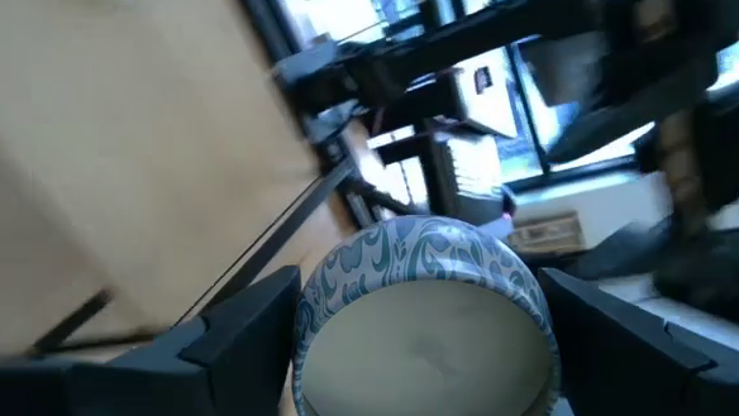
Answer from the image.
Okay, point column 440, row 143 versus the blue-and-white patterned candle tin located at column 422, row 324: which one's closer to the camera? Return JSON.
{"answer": "blue-and-white patterned candle tin located at column 422, row 324"}

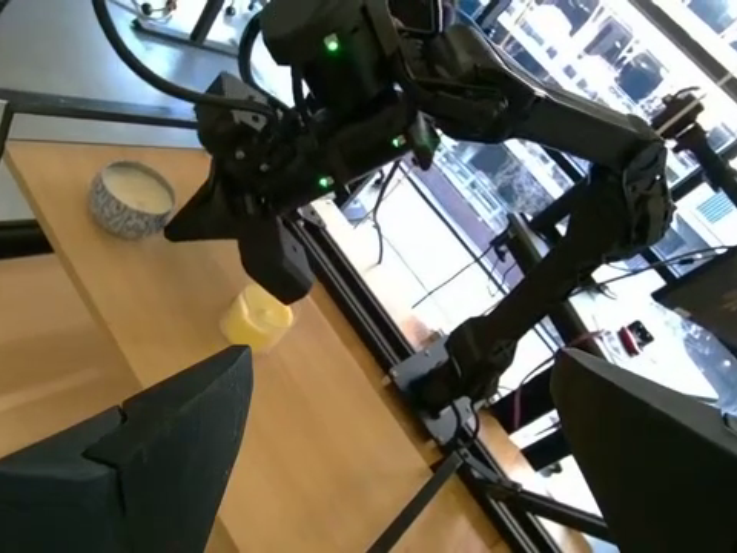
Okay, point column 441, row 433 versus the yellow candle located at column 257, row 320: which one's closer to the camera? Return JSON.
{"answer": "yellow candle located at column 257, row 320"}

